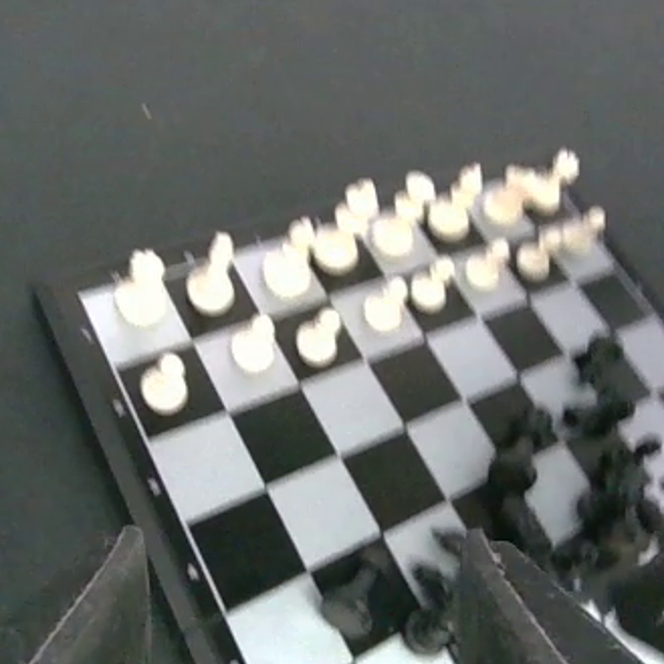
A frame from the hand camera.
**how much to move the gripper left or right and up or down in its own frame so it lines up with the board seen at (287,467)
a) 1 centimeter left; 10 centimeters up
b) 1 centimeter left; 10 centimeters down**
b

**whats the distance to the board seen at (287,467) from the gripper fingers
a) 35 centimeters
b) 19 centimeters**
b

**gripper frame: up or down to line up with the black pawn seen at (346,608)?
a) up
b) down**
b

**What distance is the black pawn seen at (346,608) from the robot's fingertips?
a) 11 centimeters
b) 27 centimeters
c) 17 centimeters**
c

